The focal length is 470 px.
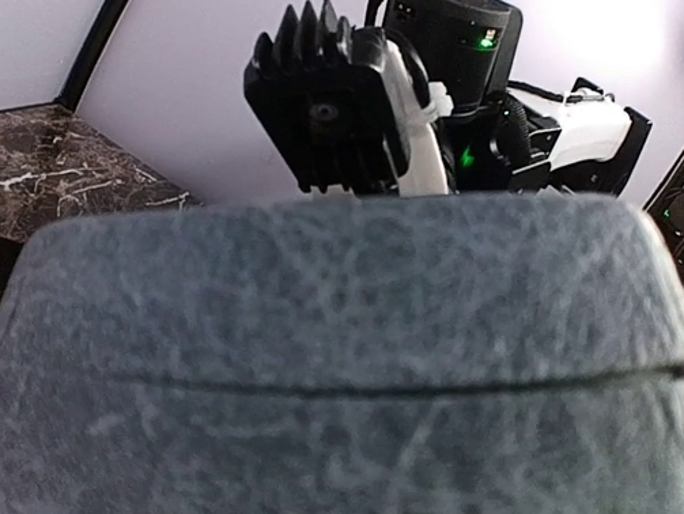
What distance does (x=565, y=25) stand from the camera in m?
0.634

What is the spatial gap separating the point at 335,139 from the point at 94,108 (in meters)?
0.828

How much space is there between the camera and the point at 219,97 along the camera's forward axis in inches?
29.19

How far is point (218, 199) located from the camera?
2.615 feet

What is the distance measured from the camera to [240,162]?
78.0 cm

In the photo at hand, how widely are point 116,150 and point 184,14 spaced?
0.261 m

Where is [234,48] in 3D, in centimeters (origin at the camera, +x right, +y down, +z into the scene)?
(-17.9, -34.4, 70.6)

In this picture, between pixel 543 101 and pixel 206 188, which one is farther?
pixel 206 188

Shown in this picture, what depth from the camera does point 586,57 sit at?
0.649 metres

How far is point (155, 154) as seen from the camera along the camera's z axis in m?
0.787

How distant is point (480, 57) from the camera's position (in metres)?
0.188

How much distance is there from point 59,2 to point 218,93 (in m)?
0.314

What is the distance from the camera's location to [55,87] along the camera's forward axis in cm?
69.4

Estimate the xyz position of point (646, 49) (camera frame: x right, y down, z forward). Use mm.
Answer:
(524, -349, 627)

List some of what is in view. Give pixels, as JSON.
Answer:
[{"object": "case", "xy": [329, 385]}]

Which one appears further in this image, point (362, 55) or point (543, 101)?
point (543, 101)

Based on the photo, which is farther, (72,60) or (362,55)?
(72,60)

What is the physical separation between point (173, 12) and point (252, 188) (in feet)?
1.130
